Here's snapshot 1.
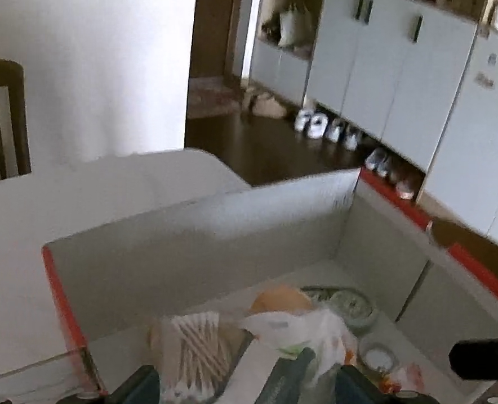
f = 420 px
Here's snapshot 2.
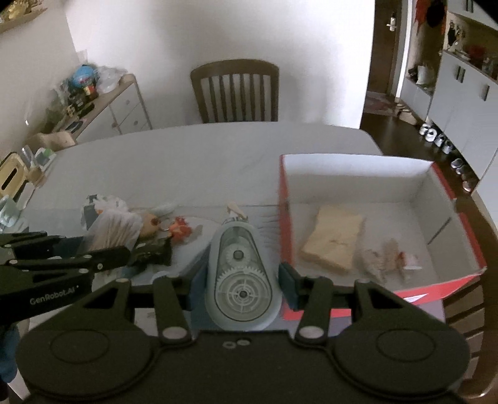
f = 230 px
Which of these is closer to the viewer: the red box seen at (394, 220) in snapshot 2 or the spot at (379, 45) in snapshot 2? It looks like the red box seen at (394, 220) in snapshot 2 is nearer.
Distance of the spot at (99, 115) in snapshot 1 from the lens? About 1.20 m from the camera.
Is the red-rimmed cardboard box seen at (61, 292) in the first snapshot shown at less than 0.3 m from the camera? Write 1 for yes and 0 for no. 1
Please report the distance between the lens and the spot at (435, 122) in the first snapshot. It's about 1.87 m away.
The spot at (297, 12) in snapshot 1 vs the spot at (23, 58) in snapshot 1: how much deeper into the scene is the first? About 1.74 m further away.
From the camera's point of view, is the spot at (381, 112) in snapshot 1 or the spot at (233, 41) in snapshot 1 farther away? It would be the spot at (233, 41) in snapshot 1.
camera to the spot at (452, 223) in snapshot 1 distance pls Close to 0.49 m.
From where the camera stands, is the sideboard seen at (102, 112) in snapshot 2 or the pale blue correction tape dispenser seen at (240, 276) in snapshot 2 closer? The pale blue correction tape dispenser is closer.
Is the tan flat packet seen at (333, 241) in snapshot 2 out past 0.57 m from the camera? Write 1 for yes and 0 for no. 0
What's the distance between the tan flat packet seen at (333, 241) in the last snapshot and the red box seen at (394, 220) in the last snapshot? Approximately 0.15 m.
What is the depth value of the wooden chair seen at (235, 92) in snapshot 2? 1.13 m or so.
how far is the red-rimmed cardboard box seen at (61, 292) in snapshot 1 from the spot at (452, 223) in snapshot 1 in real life Roughly 0.46 m in a straight line.
